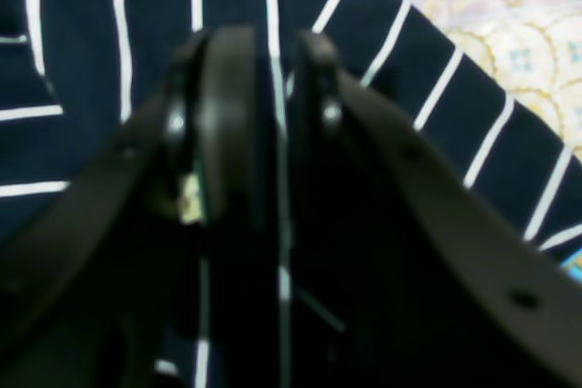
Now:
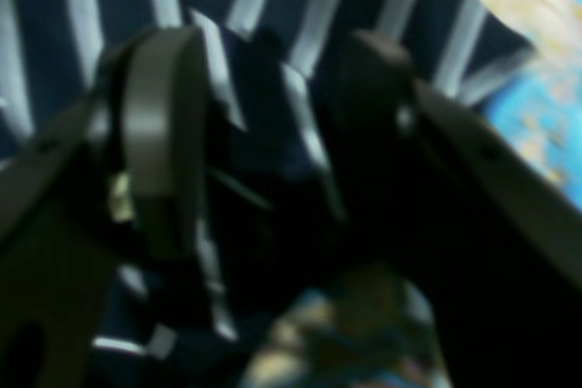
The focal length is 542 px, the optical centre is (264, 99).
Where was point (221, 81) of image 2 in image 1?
hidden
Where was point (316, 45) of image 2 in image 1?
hidden
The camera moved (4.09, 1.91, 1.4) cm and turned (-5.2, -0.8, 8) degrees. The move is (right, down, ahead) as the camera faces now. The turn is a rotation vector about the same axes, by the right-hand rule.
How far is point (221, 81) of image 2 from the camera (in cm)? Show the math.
Same point in image 1: hidden, so can't triangulate
Depth by eye ≈ 19.3 cm
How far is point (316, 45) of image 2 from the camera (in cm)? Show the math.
Same point in image 1: hidden, so can't triangulate
Depth by eye ≈ 20.0 cm
